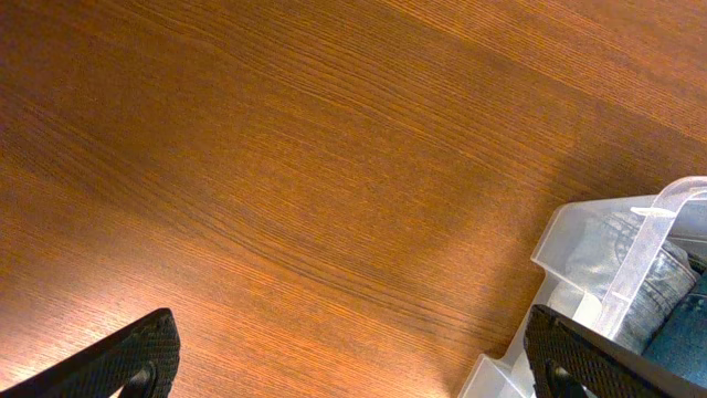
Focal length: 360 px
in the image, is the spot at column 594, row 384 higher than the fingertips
No.

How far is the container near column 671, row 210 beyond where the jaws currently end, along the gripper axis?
~11.6 cm.

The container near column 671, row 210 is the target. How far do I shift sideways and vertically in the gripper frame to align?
Right by 18.8 cm and down by 2.6 cm.

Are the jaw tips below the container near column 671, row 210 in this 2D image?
Yes.

